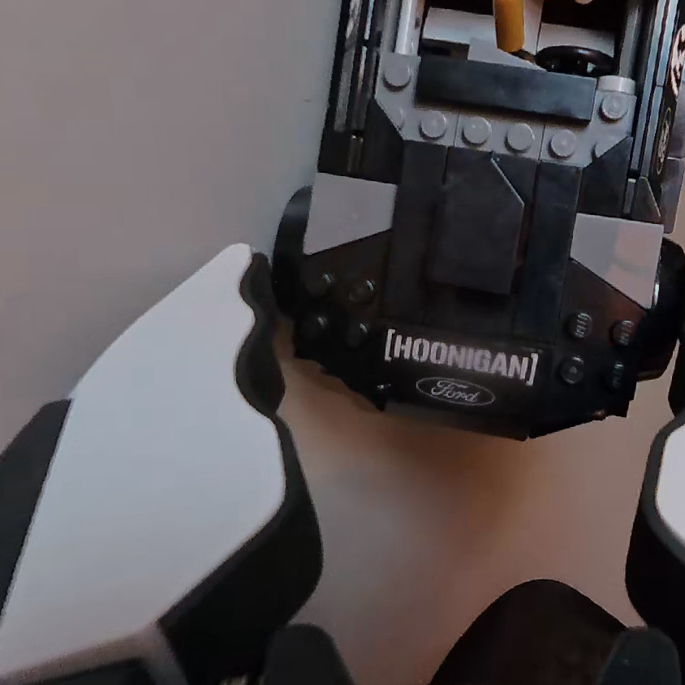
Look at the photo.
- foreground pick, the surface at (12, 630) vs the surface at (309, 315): the surface at (12, 630)
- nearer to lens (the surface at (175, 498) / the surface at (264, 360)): the surface at (175, 498)
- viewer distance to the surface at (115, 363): 10.1 centimeters
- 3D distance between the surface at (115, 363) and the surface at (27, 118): 5.1 centimeters
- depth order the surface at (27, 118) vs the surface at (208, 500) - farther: the surface at (27, 118)
